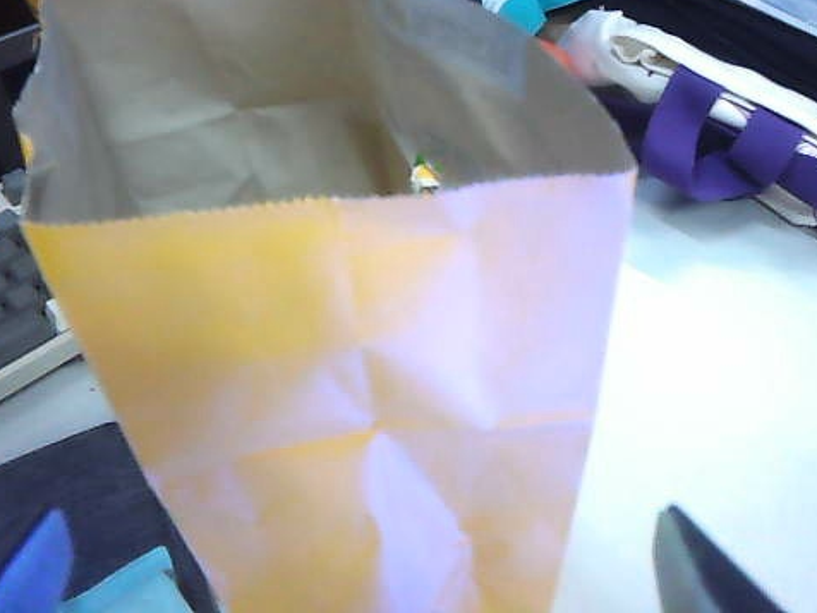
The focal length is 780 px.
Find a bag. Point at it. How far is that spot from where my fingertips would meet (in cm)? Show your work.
Where the fingertips would meet: at (355, 515), depth ≈ 9.5 cm
Bag: at (345, 363), depth ≈ 14.5 cm
Ahead = object depth − fingertip depth = 14.5 − 9.5 = 5.0 cm
Right of the fingertips ≈ -0.7 cm
Down from the fingertips ≈ -0.8 cm
Distance = √(ahead² + right² + down²) = √(5.0² + (-0.7)² + (-0.8)²) = 5.1 cm
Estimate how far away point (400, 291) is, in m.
0.13
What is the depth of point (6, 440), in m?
0.41
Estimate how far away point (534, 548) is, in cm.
20.6
